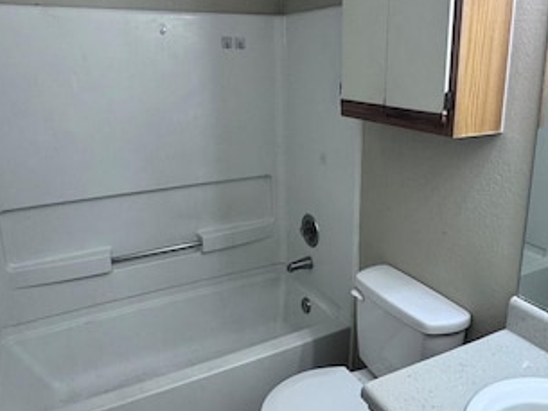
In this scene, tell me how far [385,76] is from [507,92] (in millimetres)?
349

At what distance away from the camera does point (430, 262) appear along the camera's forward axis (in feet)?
5.26

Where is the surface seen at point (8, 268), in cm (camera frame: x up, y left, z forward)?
(-27, 119, 221)

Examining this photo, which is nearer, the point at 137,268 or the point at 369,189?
the point at 369,189

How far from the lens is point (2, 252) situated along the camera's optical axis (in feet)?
7.18

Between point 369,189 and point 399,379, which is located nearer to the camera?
point 399,379

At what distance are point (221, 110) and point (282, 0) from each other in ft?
2.16

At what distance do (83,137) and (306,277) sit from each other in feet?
4.32

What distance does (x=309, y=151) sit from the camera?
2.30 meters

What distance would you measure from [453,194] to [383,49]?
52 cm

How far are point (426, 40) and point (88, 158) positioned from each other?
1.65 meters

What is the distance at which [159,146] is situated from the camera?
2333mm

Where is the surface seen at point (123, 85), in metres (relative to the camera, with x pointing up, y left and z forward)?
(0.58, 0.70, 2.18)

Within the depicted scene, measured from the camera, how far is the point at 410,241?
1678 millimetres

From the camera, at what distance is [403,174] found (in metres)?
1.66

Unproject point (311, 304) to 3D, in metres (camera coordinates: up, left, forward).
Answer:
(-0.50, -0.21, 2.42)

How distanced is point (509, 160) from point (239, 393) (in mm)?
1418

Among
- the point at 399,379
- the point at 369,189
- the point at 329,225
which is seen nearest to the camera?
the point at 399,379

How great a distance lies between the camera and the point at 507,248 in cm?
132

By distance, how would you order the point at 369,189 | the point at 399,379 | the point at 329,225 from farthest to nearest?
the point at 329,225
the point at 369,189
the point at 399,379

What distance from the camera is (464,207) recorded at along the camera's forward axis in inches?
56.4

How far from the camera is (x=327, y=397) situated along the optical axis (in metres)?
1.64

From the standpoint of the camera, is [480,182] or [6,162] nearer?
[480,182]
